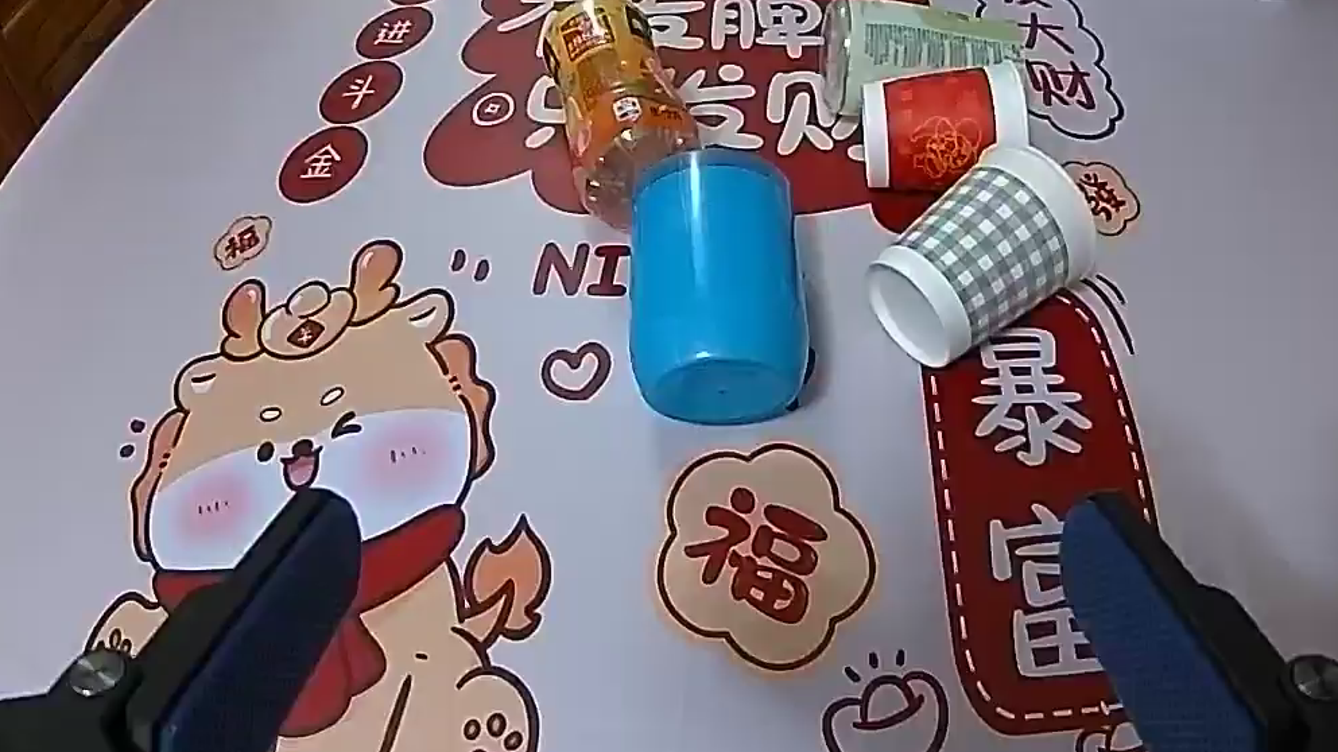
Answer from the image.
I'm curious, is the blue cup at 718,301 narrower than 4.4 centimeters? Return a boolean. False
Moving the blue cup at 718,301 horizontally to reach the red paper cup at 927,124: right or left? right
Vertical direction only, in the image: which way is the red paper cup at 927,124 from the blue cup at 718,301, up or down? up
